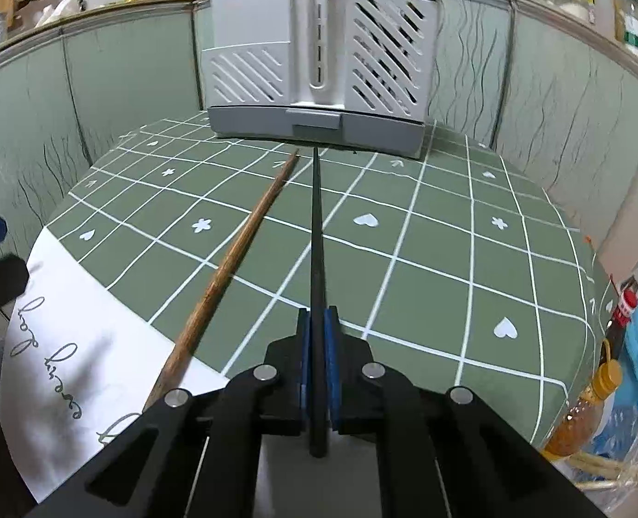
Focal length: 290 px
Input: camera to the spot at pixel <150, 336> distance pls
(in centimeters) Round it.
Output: 12 cm.
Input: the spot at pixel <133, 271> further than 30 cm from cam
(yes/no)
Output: No.
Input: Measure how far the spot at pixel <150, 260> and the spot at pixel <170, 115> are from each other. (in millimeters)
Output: 821 mm.
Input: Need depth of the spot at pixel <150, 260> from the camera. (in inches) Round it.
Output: 6 in.
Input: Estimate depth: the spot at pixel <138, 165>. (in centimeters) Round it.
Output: 26 cm.
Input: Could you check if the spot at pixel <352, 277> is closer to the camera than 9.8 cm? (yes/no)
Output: No.
